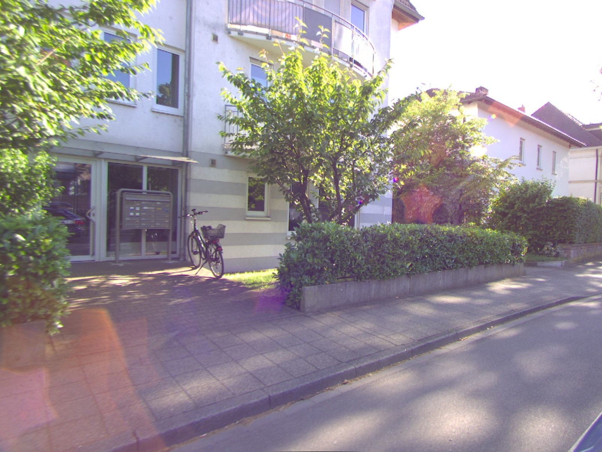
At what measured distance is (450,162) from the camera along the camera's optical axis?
16.9 m

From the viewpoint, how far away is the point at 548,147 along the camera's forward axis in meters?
23.3

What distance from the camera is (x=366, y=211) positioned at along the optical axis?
39.8ft

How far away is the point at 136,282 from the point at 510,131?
20.6 metres

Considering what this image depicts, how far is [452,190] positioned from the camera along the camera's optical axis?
15.4m

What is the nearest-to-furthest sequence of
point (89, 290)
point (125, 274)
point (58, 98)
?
point (58, 98), point (89, 290), point (125, 274)

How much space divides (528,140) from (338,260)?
2115cm

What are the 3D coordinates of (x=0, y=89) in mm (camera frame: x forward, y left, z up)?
(3651, 2826, 1237)

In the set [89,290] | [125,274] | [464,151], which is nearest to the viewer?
[89,290]

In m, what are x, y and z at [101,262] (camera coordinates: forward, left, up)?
(7.81, 4.05, -0.71)

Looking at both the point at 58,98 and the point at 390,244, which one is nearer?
the point at 58,98

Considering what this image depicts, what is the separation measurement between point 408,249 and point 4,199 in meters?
6.11

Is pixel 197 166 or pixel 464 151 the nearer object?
pixel 197 166

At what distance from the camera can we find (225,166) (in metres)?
9.07

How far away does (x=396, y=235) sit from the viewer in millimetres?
6400

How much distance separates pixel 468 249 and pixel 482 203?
8.40 meters

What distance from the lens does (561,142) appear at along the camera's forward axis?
24.7 meters

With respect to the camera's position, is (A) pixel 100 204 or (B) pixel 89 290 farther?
(A) pixel 100 204

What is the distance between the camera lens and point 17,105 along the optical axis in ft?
13.9

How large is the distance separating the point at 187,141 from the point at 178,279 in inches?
135

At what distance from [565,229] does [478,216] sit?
3394 millimetres

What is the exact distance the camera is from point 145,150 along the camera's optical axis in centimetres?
837

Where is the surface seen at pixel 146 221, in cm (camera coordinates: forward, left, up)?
(805, 325, 10)
